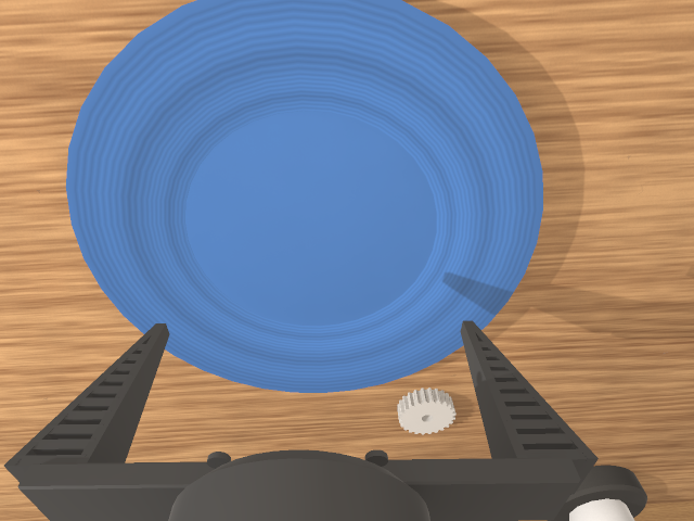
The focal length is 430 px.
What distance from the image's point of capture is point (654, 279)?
10.02 inches

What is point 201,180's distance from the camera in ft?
0.667

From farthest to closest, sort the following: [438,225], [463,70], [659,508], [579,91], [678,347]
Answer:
[659,508] > [678,347] > [438,225] > [579,91] > [463,70]

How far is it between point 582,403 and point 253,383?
247 millimetres

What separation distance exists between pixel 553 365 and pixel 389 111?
0.218m

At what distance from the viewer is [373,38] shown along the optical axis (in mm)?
161

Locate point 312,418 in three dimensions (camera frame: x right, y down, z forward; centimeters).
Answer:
(-2.6, 12.0, 32.5)

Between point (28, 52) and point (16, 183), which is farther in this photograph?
point (16, 183)

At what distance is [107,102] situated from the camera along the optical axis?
0.556ft

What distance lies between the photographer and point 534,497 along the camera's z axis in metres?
0.103

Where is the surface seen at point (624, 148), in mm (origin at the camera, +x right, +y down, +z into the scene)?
(133, -54, 205)

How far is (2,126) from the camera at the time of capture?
189mm

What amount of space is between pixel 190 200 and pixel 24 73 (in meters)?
0.081

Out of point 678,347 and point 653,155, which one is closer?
point 653,155

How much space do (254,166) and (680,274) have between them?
0.252m

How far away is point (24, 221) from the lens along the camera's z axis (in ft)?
0.715

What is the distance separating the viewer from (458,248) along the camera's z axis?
0.226 meters
